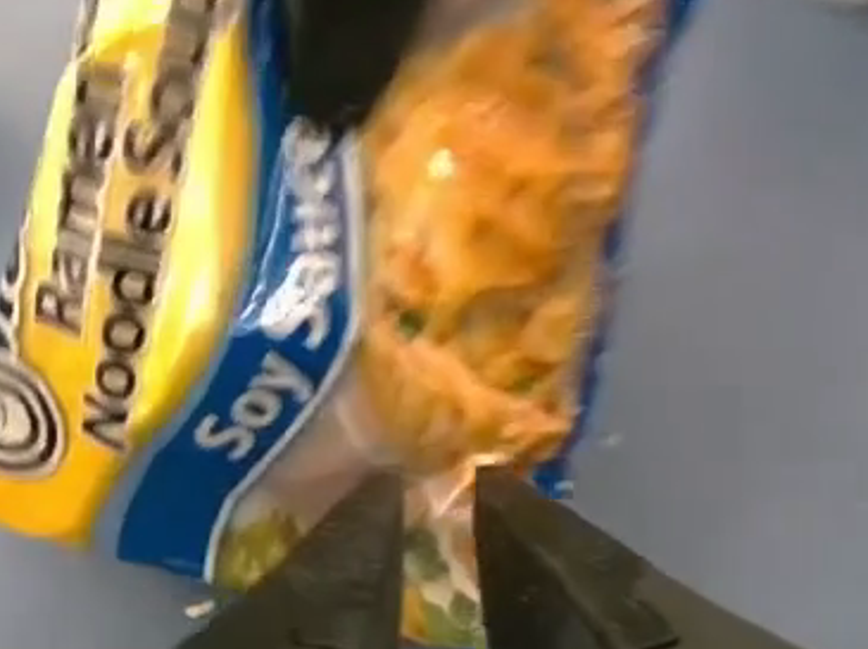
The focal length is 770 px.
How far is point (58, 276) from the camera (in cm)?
11.2
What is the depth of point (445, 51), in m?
0.106
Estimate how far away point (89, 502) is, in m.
0.123
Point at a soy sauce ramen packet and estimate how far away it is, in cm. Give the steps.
Location: (300, 312)
Edge pixels: (45, 134), (608, 301)
Size in pixels = √((608 - 45)² + (301 - 134)²) = 587 px
Real size ≈ 8.5 cm
Distance = focal length · real size / size in pixels = 770 · 8.5 / 587 = 11.1 cm
